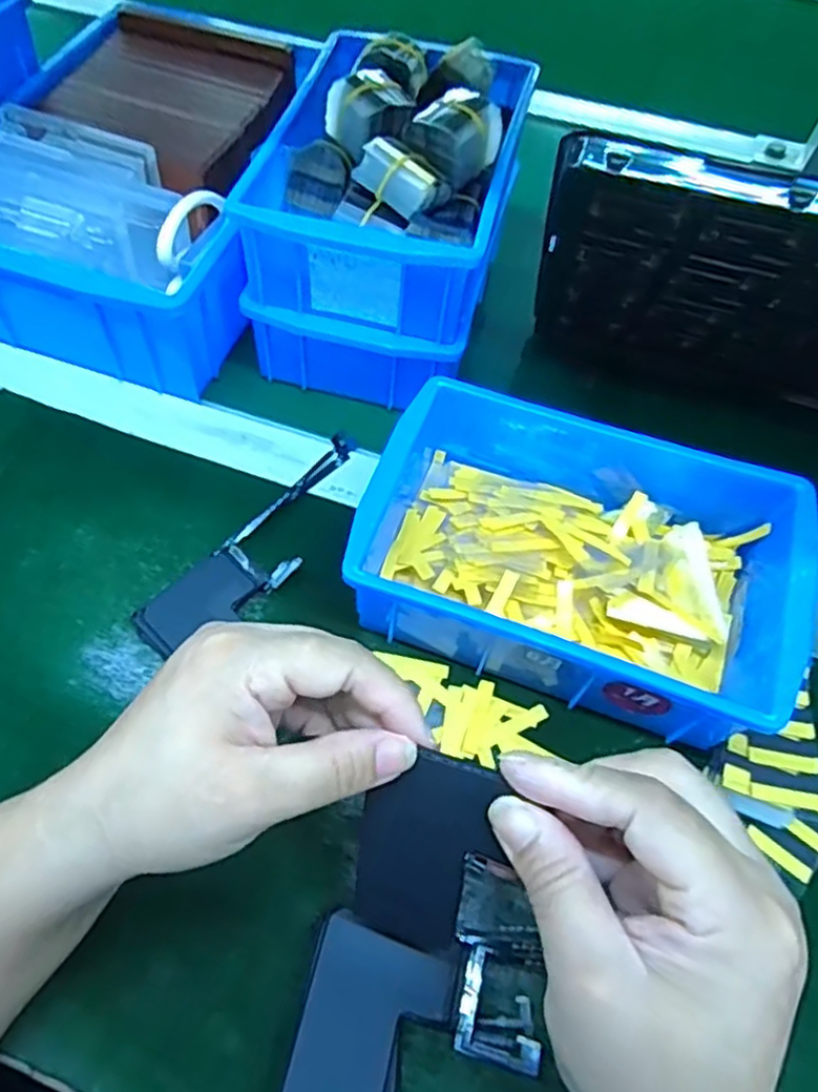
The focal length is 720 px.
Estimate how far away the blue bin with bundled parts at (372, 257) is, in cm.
42.4
